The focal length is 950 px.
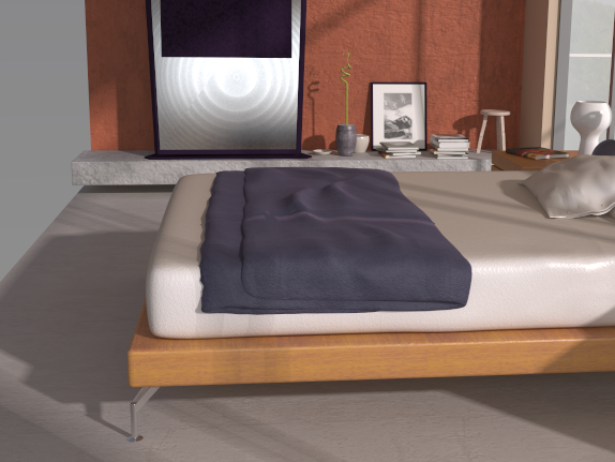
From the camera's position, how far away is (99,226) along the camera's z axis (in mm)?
6181

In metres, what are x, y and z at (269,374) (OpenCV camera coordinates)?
(-0.12, 0.47, 3.12)

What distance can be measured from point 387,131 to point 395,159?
48 cm

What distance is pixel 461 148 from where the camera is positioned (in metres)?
7.28

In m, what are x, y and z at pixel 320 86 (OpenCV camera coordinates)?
(0.11, -1.17, 7.63)

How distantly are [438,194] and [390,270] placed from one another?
1250 mm

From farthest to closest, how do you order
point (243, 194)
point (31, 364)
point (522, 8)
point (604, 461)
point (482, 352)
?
point (522, 8) → point (243, 194) → point (31, 364) → point (482, 352) → point (604, 461)

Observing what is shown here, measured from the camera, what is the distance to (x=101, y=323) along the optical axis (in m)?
4.29

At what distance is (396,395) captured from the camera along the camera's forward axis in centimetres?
348

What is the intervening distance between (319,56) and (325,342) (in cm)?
478

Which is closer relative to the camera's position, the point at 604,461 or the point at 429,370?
the point at 604,461

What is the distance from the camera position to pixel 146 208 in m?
6.75

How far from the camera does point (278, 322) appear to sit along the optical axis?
3144 millimetres

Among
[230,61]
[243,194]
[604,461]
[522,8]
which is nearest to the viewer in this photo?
[604,461]

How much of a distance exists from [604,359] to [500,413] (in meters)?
0.41

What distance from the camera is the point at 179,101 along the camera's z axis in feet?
23.4

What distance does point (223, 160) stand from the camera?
7.16 metres

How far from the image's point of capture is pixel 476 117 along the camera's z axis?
7.78 metres

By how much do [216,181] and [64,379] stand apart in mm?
1242

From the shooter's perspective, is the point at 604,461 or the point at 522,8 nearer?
the point at 604,461

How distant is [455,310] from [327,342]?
1.47 feet

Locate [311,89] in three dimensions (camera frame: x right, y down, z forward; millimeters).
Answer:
(31, -1139, 7630)

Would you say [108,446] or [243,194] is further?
[243,194]
